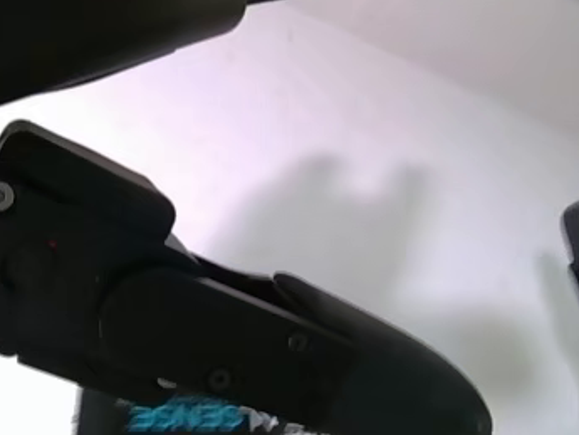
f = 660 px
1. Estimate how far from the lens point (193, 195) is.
38.5 cm.
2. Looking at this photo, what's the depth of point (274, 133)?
46.5 cm.
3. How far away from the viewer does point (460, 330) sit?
45.2 cm.
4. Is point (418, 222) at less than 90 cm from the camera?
Yes.
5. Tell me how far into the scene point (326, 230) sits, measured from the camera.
44.1 cm.
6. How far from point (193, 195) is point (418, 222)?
19.3 cm.
